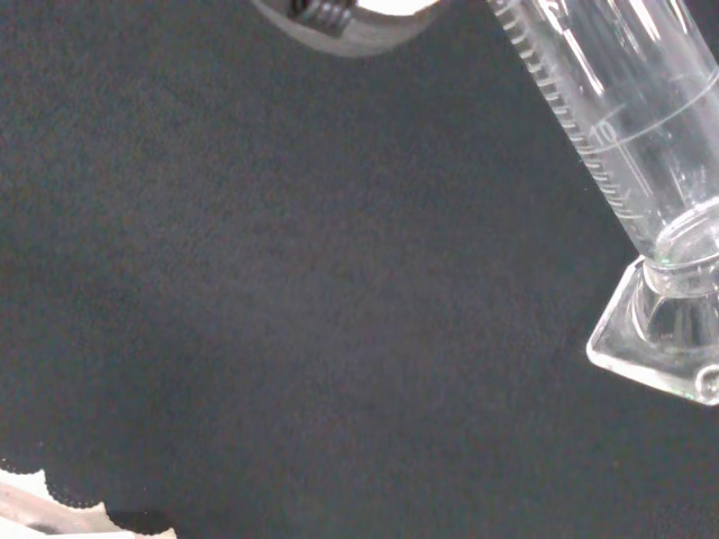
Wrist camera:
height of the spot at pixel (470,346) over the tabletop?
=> 0.0 inches
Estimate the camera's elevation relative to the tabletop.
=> 11.3 inches
